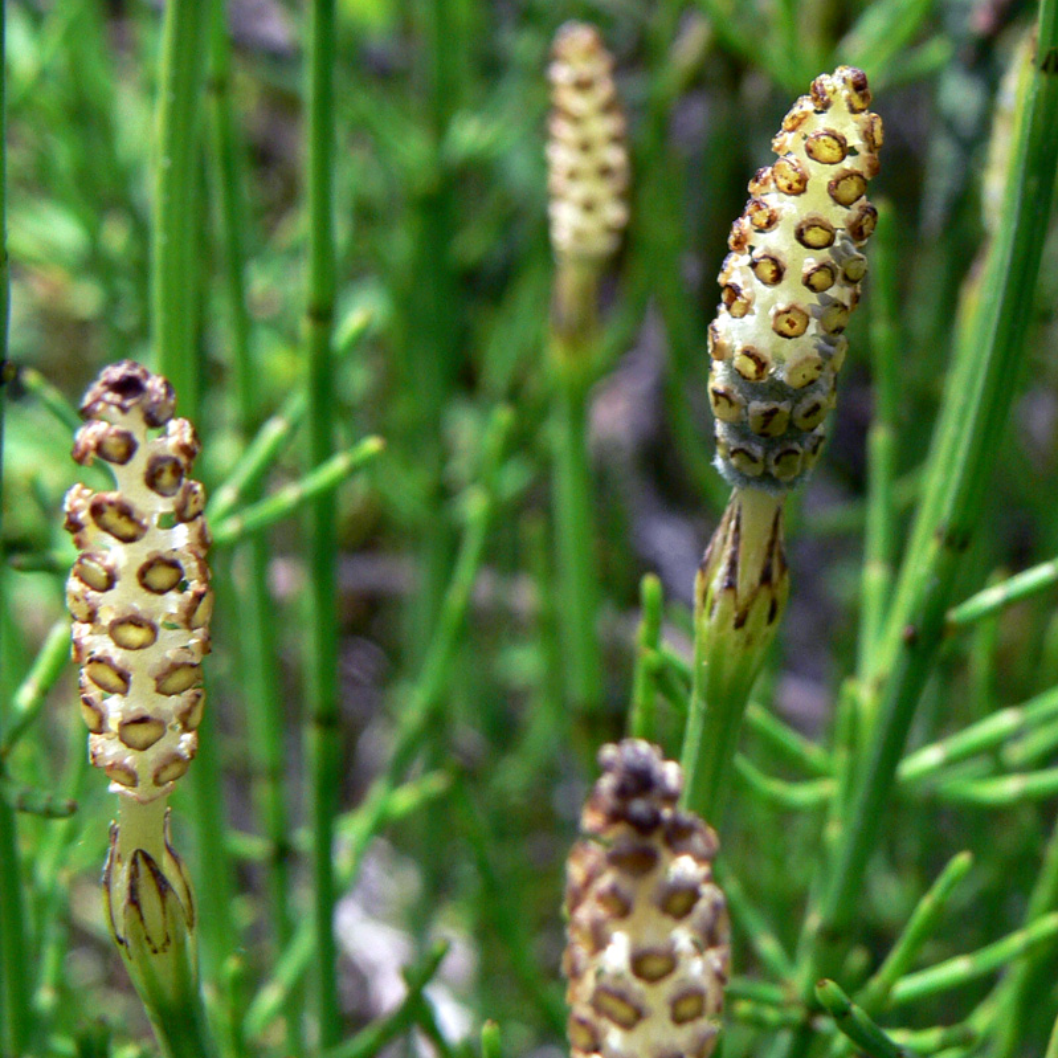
What's the camera depth reading for the dark spotted spore cone @ (792, 288), in cm? Answer in JSON.

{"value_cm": 15.3}

From where this photo was taken, how far away is the spot at (579, 172), in cm? Answer in JSON.

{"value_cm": 21.7}

How much distance separates the camera from the brown tipped cone @ (138, 584), in cm? Answer in JSON.

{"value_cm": 15.0}

